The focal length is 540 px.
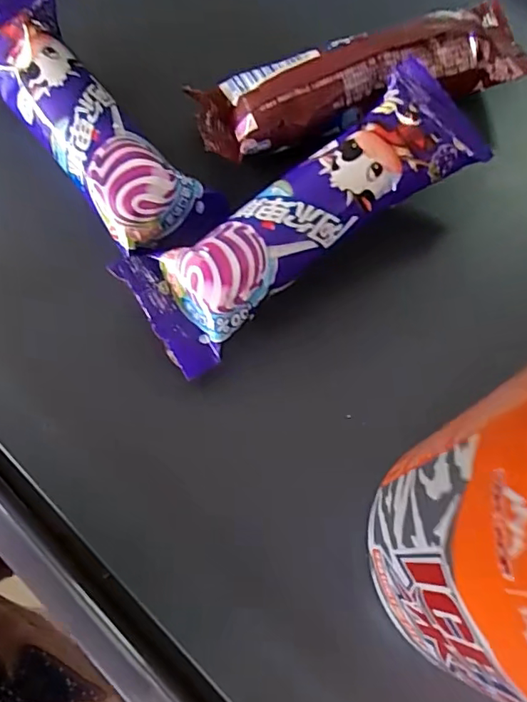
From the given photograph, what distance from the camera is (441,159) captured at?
164mm

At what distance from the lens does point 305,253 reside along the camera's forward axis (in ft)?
0.523

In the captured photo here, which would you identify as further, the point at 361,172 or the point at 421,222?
the point at 421,222

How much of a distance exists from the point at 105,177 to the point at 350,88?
0.084 metres

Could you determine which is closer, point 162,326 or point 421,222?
point 162,326

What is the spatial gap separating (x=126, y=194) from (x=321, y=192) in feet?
0.193

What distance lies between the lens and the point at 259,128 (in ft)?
0.584

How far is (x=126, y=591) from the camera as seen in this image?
14.5 centimetres

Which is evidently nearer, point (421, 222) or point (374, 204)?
point (374, 204)

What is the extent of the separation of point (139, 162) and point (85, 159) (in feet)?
0.055

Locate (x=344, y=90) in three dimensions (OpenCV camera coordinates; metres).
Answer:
(0.026, -0.085, 0.182)

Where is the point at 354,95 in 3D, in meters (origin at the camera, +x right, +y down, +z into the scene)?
(0.030, -0.084, 0.183)

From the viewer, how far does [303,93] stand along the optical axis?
0.585 ft

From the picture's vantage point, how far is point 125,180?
16.6 centimetres

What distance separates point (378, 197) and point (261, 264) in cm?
4.1

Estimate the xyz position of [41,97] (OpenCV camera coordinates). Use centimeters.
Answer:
(-7.1, -8.1, 17.7)

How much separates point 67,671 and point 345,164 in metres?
0.340

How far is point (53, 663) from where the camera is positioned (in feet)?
1.055

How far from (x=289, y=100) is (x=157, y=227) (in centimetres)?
6.0

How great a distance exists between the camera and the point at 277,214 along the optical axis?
0.156 metres

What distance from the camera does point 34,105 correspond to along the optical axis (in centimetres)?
18.0
